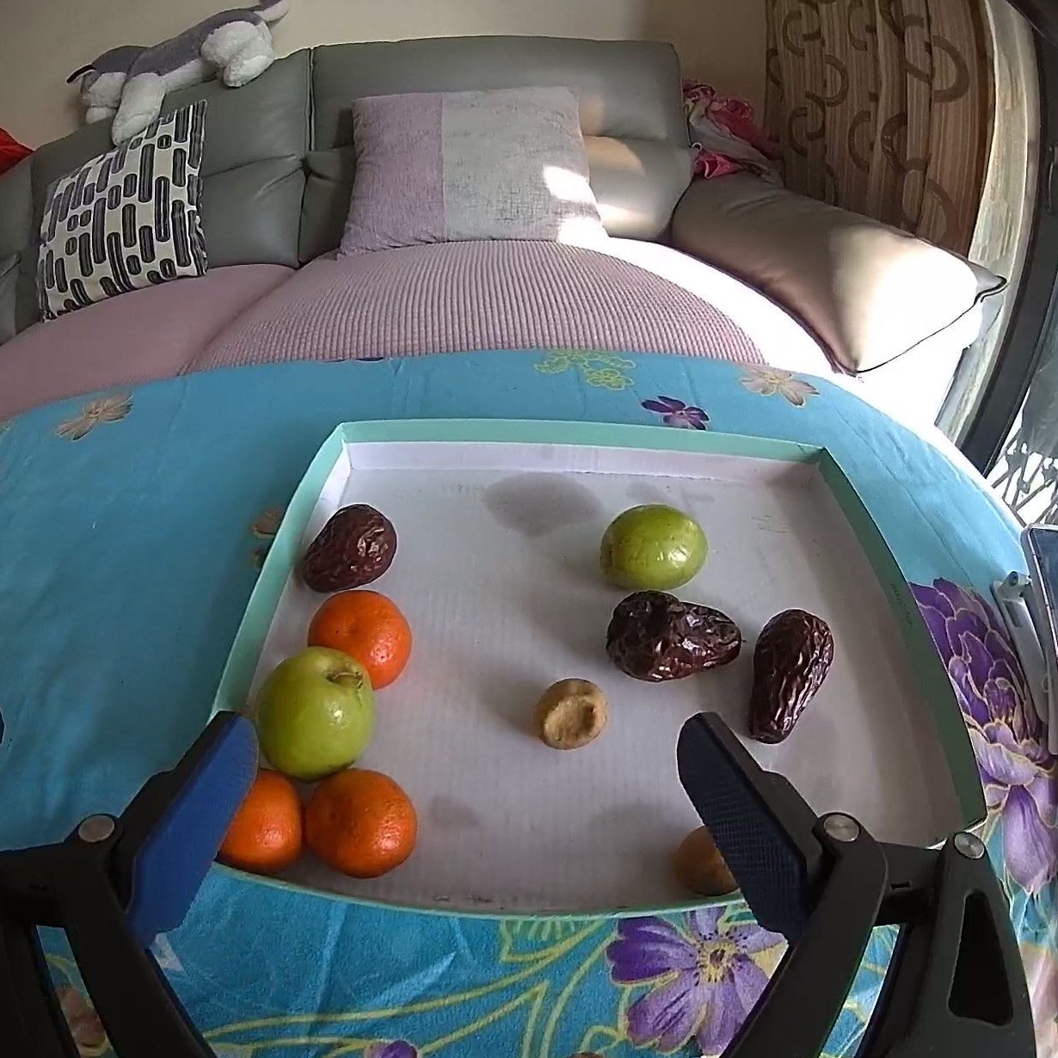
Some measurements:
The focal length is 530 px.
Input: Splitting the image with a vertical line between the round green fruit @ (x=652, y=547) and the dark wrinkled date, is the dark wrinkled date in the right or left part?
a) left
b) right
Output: a) left
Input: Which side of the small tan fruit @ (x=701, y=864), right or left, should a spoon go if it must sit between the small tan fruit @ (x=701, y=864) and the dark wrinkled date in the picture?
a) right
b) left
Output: b) left
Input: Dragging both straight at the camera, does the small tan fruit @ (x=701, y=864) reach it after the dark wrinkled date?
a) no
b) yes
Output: a) no
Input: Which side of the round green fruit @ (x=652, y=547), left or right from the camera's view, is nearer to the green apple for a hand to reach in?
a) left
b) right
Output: a) left
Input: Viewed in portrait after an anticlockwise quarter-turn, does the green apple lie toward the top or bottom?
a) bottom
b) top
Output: a) bottom
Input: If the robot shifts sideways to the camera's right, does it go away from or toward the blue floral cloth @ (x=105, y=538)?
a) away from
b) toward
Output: a) away from
